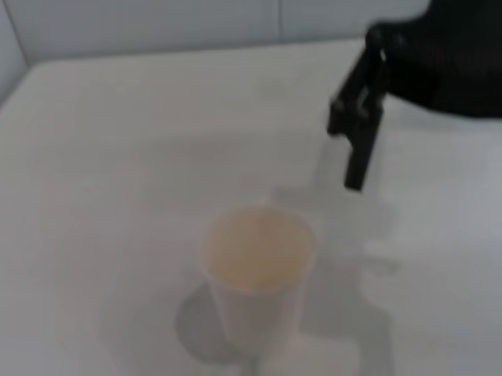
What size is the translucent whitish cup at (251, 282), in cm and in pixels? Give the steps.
Actual size: about 9.6 cm
Opposite edges: (236, 346), (269, 208)
Size in the image = sqrt((269 - 236)^2 + (346 - 208)^2) = 142 px
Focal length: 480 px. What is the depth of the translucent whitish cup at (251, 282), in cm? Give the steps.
Depth = focal length * actual size / size in the image = 480 * 9.6 / 142 = 32.5 cm
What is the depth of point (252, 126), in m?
0.559
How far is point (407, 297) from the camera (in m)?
0.352
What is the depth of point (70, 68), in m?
0.719
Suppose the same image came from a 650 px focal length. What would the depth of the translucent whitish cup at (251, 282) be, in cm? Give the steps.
Depth = focal length * actual size / size in the image = 650 * 9.6 / 142 = 43.9 cm
